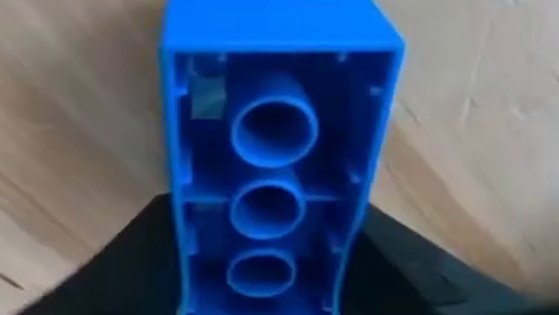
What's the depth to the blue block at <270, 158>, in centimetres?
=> About 8 cm.
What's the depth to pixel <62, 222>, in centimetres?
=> About 12 cm.
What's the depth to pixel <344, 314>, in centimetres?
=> About 9 cm.
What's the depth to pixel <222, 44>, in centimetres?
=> About 7 cm.
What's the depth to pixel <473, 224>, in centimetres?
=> About 13 cm.
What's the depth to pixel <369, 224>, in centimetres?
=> About 9 cm.
